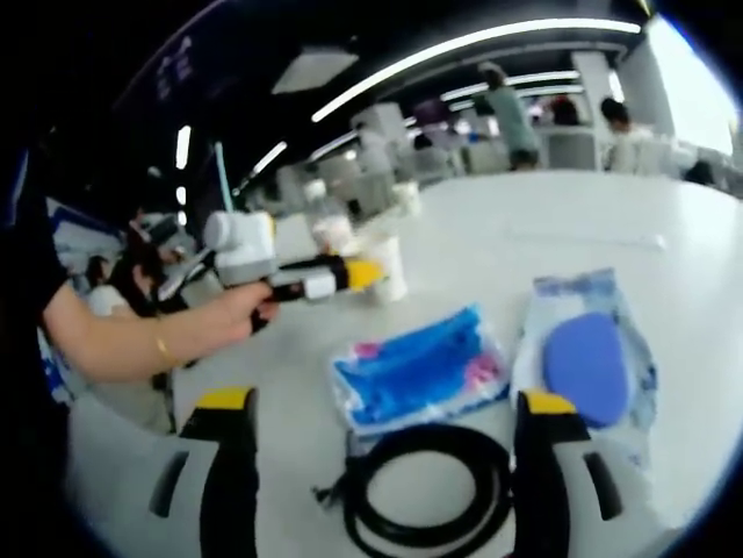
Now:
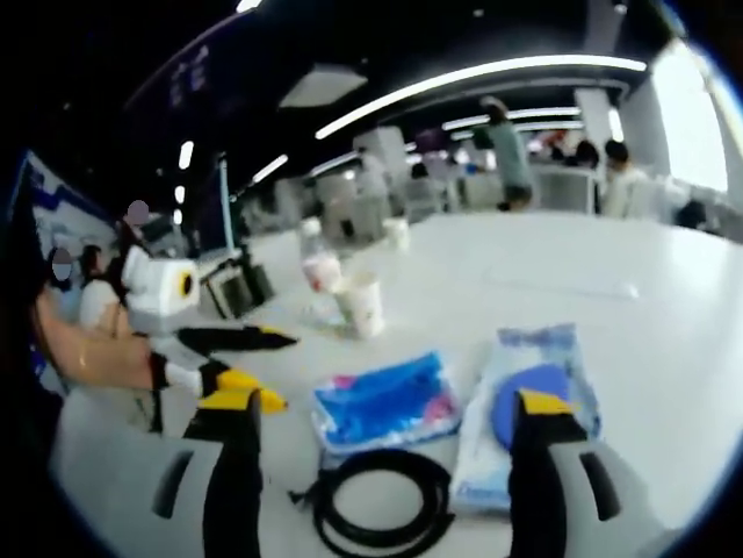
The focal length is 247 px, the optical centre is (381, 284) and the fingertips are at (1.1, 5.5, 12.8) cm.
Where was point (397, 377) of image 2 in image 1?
[429, 338]
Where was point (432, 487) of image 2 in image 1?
[486, 467]
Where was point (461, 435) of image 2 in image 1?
[511, 399]
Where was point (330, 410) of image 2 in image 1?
[354, 385]
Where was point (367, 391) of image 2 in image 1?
[396, 358]
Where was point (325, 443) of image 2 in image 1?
[352, 424]
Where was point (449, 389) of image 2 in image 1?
[492, 347]
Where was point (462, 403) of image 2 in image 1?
[508, 362]
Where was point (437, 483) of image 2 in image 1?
[491, 460]
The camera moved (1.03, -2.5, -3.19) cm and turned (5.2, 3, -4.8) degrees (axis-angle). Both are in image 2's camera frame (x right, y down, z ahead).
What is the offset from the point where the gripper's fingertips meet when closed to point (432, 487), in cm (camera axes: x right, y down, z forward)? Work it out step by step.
In image 1: (486, 467)
Lens distortion: too large to triangulate
Depth by eye ≈ 13.5 cm
Right of the camera ≈ 3.8 cm
Down from the camera ≈ 15.2 cm
Offset = (right, down, depth) − fingertips = (3.8, 15.2, 13.5) − (1.1, 5.5, 12.8) = (2.7, 9.7, 0.7) cm
If I closed now, would that point be between the fingertips? no
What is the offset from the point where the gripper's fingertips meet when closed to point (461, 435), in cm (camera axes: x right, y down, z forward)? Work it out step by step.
In image 1: (511, 399)
Lens distortion: too large to triangulate
Depth by eye ≈ 16.3 cm
Right of the camera ≈ 6.4 cm
Down from the camera ≈ 12.1 cm
Offset = (right, down, depth) − fingertips = (6.4, 12.1, 16.3) − (1.1, 5.5, 12.8) = (5.3, 6.6, 3.5) cm
If I closed now, would that point be between the fingertips? no
